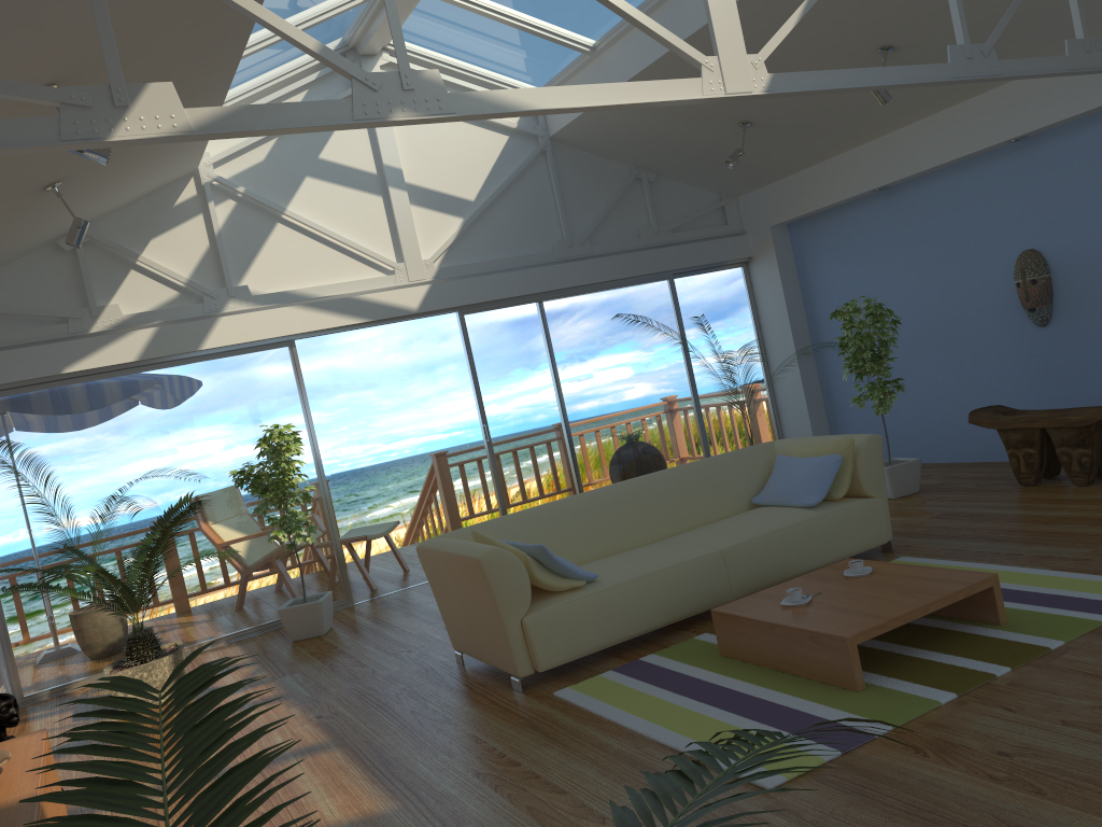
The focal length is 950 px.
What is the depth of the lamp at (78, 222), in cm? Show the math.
Edge pixels: (54, 182), (79, 248)
Real span ≈ 38.1 cm
Span in the image = √((79 − 54)² + (248 − 182)²) = 71 px
Distance = focal length × real span ÷ span in the image = 950 × 38.1 ÷ 71 = 509.8 cm
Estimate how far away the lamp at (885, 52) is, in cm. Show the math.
Edge pixels: (883, 45), (881, 106)
Real span ≈ 38.0 cm
Span in the image = √((883 − 881)² + (106 − 45)²) = 61 px
Distance = focal length × real span ÷ span in the image = 950 × 38.0 ÷ 61 = 591.8 cm
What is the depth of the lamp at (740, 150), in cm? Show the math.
Edge pixels: (748, 121), (729, 169)
Real span ≈ 39.1 cm
Span in the image = √((748 − 729)² + (169 − 121)²) = 52 px
Distance = focal length × real span ÷ span in the image = 950 × 39.1 ÷ 52 = 714.3 cm
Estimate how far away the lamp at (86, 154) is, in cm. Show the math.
Edge pixels: (50, 85), (110, 156)
Real span ≈ 38.2 cm
Span in the image = √((110 − 50)² + (156 − 85)²) = 93 px
Distance = focal length × real span ÷ span in the image = 950 × 38.2 ÷ 93 = 390.2 cm
